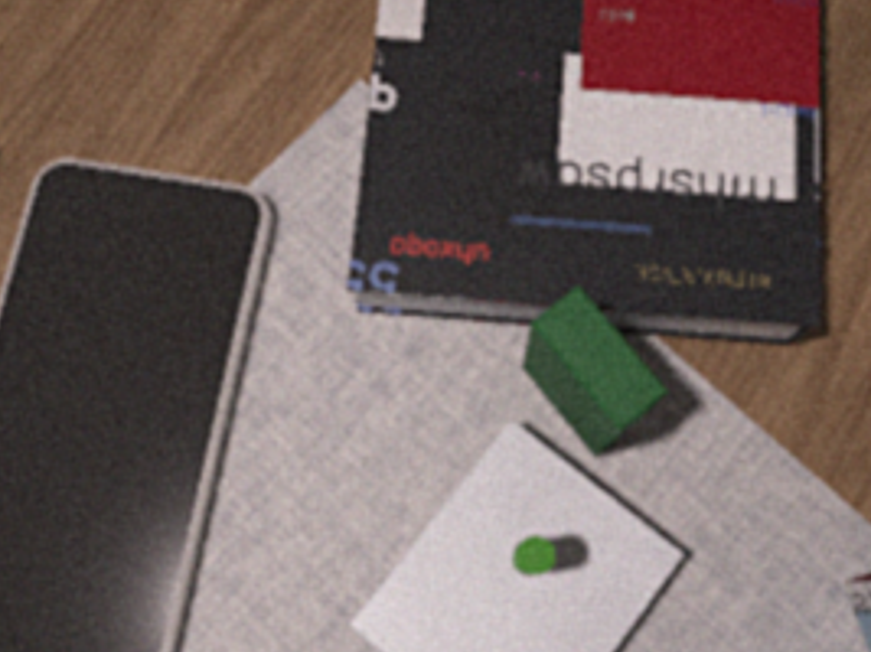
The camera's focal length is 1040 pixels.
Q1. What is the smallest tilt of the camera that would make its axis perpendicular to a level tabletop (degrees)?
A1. Approx. 14 deg.

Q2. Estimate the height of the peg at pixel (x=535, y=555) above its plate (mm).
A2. Approx. 33 millimetres.

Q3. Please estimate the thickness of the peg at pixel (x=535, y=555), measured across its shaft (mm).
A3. Approx. 9 millimetres.

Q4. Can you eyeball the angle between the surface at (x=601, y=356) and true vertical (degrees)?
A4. Approx. 90 deg.

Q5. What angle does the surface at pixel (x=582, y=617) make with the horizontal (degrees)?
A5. Approx. 0 deg.

